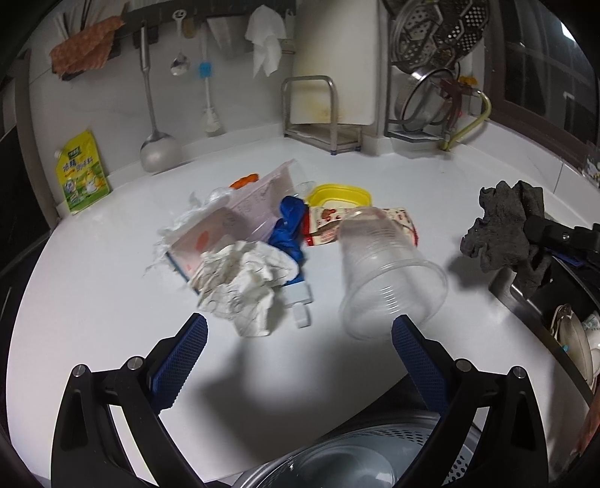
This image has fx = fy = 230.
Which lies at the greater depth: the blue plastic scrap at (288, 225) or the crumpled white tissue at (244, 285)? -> blue plastic scrap
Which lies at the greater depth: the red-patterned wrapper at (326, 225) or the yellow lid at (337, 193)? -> yellow lid
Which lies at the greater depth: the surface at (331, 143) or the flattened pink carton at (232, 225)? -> surface at (331, 143)
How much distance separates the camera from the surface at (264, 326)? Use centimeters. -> 15.1
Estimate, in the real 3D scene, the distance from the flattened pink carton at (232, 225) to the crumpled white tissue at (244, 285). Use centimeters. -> 7.9
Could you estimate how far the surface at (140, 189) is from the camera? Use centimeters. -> 37.9
